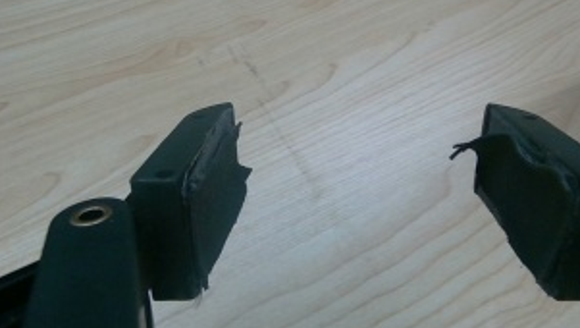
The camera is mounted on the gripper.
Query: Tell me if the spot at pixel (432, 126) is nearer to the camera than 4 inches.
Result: No
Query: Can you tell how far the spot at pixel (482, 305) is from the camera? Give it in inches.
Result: Approx. 7.2 inches
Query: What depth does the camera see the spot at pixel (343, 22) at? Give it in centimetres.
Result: Approx. 28.4 centimetres
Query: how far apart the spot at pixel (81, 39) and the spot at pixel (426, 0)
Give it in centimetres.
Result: Approx. 23.9 centimetres
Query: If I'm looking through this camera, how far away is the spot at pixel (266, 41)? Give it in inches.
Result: Approx. 10.8 inches
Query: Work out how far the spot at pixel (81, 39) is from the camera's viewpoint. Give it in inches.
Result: Approx. 11.1 inches
